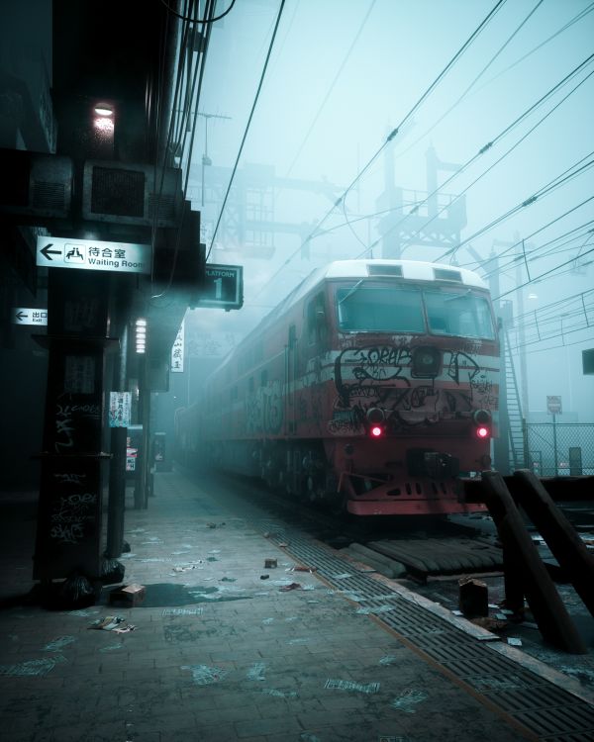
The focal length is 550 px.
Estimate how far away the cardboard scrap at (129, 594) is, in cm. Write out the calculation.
Opposite edges: (109, 595), (144, 595)
Actual size ~ 33.2 cm
Size in pixels = 144 - 109 = 35 px
Depth = focal length * actual size / size in pixels = 550 * 33.2 / 35 = 521.7 cm
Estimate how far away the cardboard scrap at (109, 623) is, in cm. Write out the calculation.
Opposite edges: (94, 621), (134, 629)
Actual size ~ 34.1 cm
Size in pixels = sqrt((134 - 94)**2 + (629 - 621)**2) = 41 px
Depth = focal length * actual size / size in pixels = 550 * 34.1 / 41 = 457.4 cm
